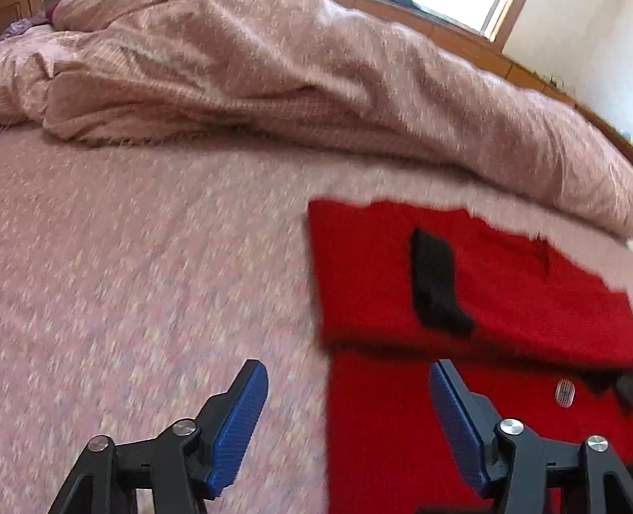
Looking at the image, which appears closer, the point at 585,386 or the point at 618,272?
the point at 585,386

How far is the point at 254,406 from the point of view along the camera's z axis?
0.10 meters

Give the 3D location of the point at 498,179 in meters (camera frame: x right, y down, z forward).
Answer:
(0.281, -0.128, 0.424)

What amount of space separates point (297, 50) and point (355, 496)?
418 millimetres

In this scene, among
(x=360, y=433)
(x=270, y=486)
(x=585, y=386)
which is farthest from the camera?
(x=585, y=386)

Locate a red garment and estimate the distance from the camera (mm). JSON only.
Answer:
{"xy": [477, 298], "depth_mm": 227}

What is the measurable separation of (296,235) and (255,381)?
0.19 m

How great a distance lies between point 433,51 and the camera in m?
0.33

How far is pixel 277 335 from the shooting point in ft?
0.68

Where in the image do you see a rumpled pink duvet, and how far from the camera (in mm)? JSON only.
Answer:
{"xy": [297, 73], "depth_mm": 304}

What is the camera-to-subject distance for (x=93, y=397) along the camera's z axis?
0.14 meters

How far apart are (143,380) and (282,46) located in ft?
1.19

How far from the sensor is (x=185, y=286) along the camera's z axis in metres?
0.22

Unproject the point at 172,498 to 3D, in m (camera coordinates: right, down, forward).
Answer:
(-0.032, 0.049, 0.046)

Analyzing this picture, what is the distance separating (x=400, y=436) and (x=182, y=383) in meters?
0.13

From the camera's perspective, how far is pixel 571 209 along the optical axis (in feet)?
1.51

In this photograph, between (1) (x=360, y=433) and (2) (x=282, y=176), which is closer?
(1) (x=360, y=433)

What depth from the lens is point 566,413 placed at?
0.595 ft

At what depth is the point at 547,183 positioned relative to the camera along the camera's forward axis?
420 mm

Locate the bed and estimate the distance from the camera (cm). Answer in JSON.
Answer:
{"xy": [92, 273], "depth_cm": 20.4}
